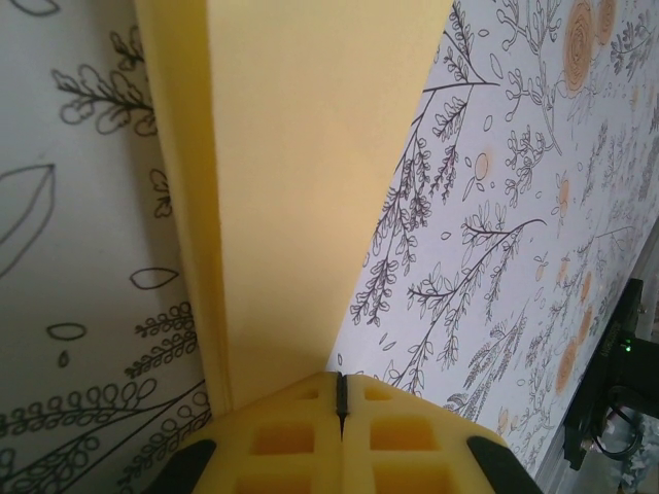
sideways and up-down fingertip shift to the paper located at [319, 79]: Left by 4 mm / up by 68 mm.
